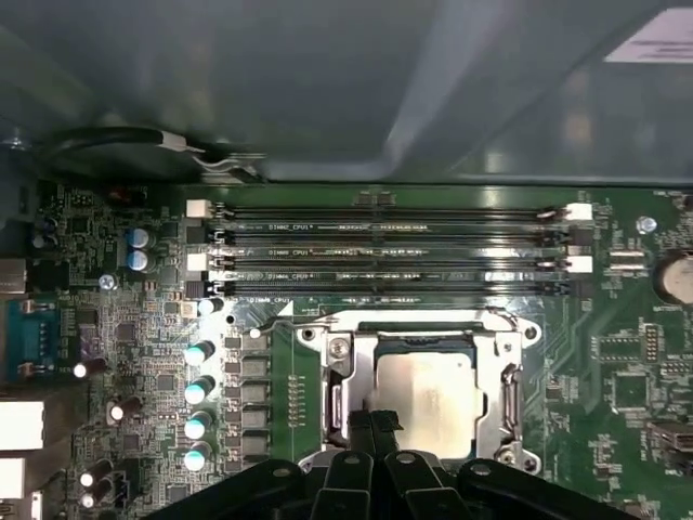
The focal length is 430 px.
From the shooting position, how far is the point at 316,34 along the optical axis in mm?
78

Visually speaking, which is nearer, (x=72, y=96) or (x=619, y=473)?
(x=72, y=96)

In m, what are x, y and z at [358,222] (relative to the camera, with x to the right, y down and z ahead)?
(0.006, -0.018, 0.179)

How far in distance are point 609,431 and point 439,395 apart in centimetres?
7.9

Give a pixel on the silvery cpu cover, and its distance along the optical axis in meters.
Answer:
(355, 364), 0.171 meters

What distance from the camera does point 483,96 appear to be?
99 mm

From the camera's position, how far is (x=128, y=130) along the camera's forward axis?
0.123 meters

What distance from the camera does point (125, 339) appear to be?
175 mm

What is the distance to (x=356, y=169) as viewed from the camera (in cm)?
17.3

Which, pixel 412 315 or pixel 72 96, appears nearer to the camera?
pixel 72 96

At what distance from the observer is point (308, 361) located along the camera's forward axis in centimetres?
17.8

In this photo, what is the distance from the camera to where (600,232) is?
7.28 inches

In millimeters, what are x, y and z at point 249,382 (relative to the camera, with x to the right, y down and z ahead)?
(-38, 48, 174)

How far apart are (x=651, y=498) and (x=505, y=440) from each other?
2.85 inches

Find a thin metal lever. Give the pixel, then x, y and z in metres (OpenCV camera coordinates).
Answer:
(508, 395), at (0.068, 0.054, 0.176)

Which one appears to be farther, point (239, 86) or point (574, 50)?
point (239, 86)

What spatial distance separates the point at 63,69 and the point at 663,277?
0.220 m

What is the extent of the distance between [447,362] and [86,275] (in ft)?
0.499

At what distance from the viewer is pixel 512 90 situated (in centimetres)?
9.5
